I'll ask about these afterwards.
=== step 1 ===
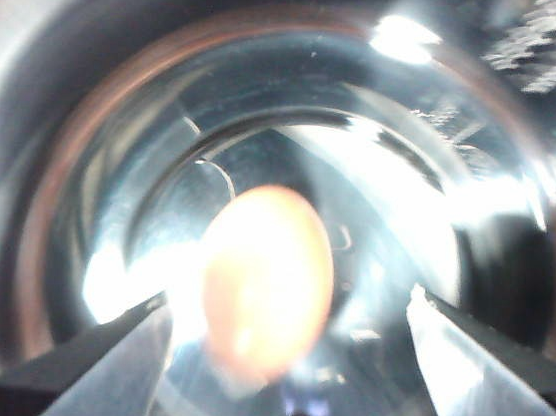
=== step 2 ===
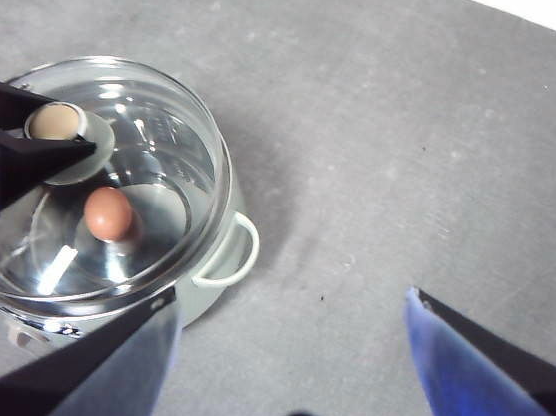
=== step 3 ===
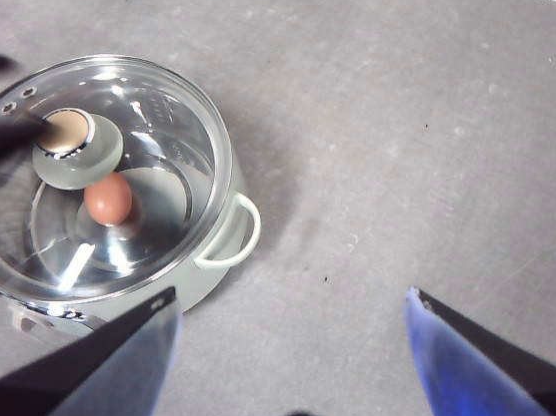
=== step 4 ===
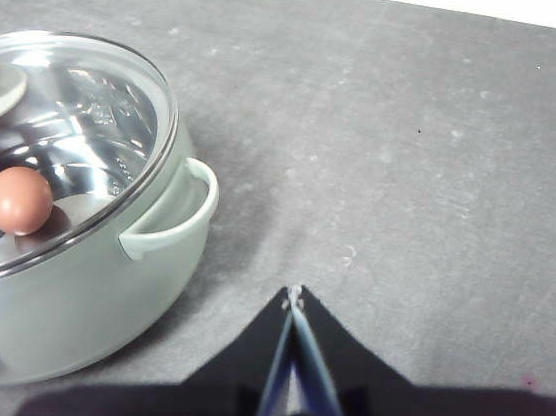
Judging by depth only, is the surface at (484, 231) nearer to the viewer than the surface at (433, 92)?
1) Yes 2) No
1) Yes
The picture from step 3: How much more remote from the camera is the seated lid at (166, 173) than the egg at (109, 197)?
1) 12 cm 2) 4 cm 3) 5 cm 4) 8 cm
4) 8 cm
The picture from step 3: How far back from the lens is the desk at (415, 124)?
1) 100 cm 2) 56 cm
2) 56 cm
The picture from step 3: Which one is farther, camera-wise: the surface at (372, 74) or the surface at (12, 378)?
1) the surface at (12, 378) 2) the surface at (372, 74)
2) the surface at (372, 74)
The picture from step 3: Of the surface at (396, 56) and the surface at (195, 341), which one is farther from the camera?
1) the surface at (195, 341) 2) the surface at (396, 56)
2) the surface at (396, 56)
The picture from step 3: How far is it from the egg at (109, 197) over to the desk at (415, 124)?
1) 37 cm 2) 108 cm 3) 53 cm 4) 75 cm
1) 37 cm
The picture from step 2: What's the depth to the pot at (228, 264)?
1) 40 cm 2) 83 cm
1) 40 cm
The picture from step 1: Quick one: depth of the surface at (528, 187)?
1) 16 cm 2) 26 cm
1) 16 cm
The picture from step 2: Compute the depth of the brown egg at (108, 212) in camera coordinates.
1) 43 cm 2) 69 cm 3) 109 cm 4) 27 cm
1) 43 cm
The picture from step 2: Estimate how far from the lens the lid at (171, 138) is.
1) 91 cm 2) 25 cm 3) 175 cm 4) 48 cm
4) 48 cm
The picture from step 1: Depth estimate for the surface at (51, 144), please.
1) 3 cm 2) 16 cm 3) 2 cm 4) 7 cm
2) 16 cm
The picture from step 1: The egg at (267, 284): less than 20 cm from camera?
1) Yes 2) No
1) Yes
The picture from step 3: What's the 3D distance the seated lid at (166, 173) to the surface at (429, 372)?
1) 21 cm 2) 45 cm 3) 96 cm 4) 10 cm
2) 45 cm
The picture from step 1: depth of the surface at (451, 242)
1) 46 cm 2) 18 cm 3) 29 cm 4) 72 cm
2) 18 cm
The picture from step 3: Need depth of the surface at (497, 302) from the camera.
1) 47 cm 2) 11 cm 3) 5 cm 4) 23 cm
1) 47 cm
